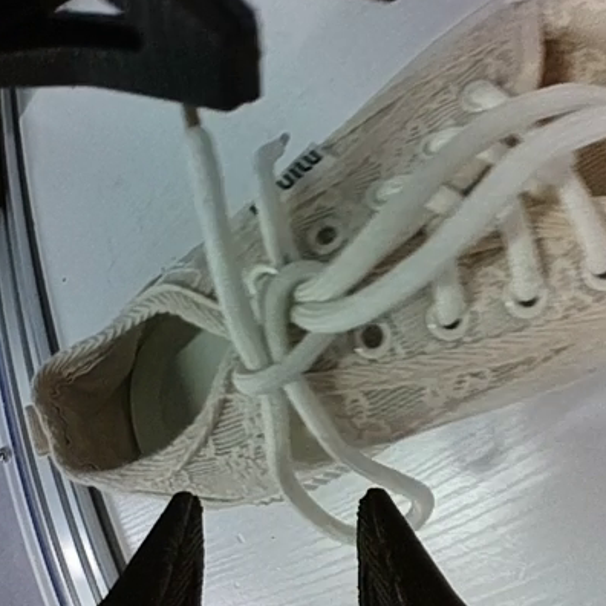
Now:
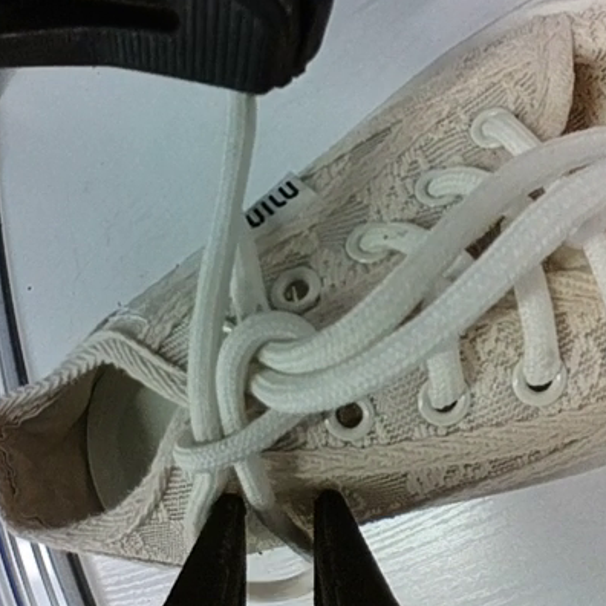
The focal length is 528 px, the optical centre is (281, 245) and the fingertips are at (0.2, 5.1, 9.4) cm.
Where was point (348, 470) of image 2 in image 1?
[374, 384]
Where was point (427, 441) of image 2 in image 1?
[439, 354]
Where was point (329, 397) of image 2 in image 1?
[359, 314]
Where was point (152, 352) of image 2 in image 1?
[206, 297]
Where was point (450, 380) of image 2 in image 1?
[453, 301]
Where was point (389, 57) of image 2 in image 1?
[398, 49]
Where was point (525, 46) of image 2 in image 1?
[503, 28]
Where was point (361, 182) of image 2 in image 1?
[373, 147]
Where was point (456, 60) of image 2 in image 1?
[447, 43]
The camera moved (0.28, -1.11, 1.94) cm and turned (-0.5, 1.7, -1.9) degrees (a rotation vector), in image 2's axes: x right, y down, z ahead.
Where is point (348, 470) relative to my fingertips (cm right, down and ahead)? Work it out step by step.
Same point in image 1: (374, 384)
Lens distortion: too large to triangulate
Estimated depth ≈ 8.3 cm
Right of the camera ≈ 1.1 cm
Down from the camera ≈ 3.8 cm
From the fingertips = (right, down, depth) − fingertips = (1.1, 3.8, 8.3) − (0.2, 5.1, 9.4) = (0.9, -1.3, -1.1) cm
Between the fingers? maybe
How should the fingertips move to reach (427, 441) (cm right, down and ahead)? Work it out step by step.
Same point in image 1: (439, 354)
Lens distortion: too large to triangulate
Estimated depth ≈ 7.9 cm
Right of the camera ≈ 2.4 cm
Down from the camera ≈ 3.2 cm
From the fingertips = (right, down, depth) − fingertips = (2.4, 3.2, 7.9) − (0.2, 5.1, 9.4) = (2.2, -1.9, -1.5) cm
Between the fingers? no
